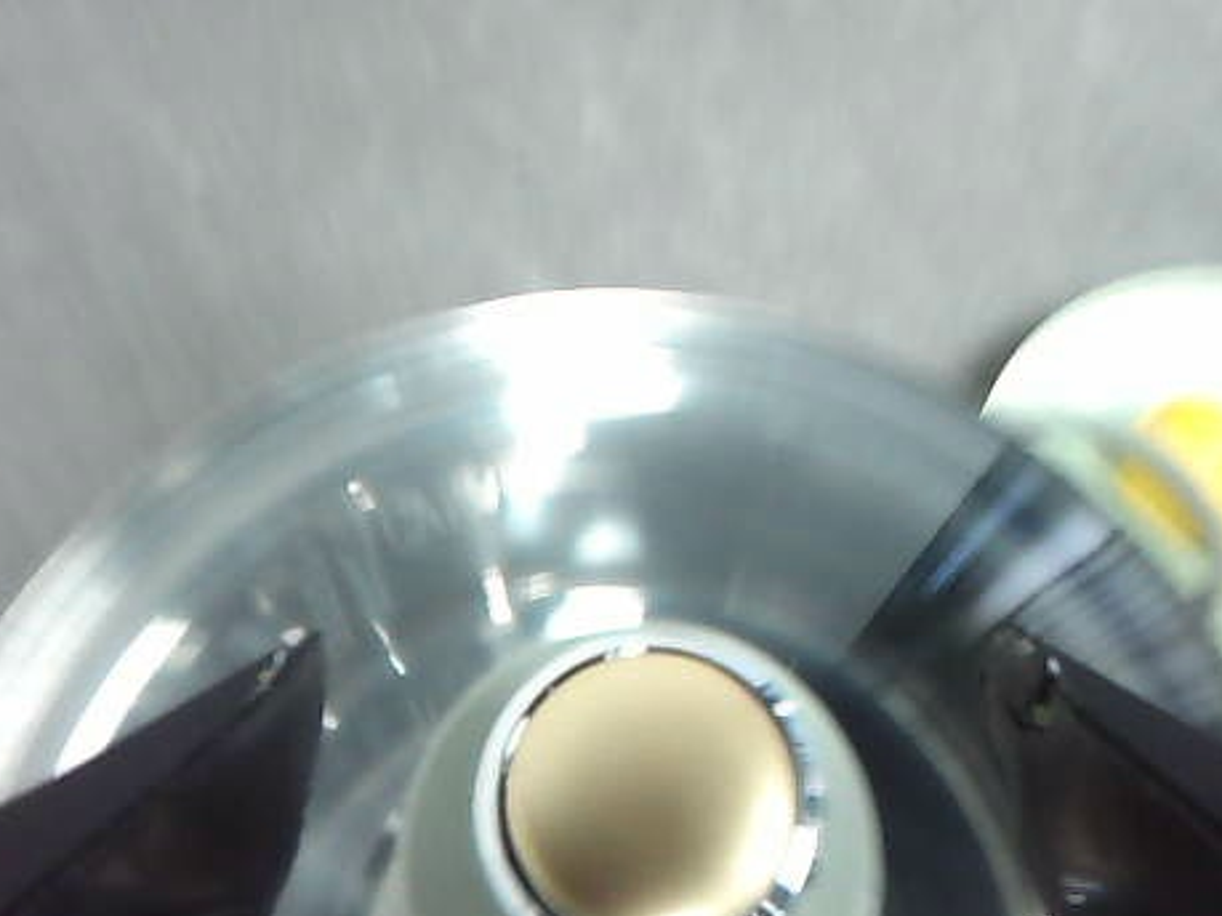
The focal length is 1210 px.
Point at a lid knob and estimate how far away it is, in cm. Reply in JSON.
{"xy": [653, 802], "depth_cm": 15.7}
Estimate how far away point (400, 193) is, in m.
0.470
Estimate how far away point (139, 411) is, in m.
0.411
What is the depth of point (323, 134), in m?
0.484
